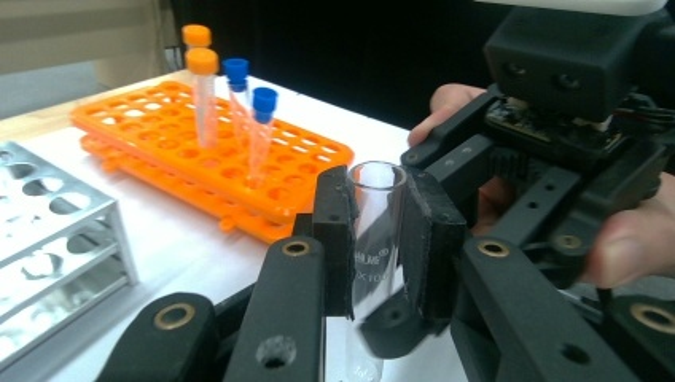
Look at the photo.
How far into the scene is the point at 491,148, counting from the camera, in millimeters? About 149 millimeters.
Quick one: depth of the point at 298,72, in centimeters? Estimated at 127.1 centimeters.
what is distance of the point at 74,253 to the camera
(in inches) Looks like 7.7 inches.
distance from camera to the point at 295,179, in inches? Its depth is about 11.3 inches.
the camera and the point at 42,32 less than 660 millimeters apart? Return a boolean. false
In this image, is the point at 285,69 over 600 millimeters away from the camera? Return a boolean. true
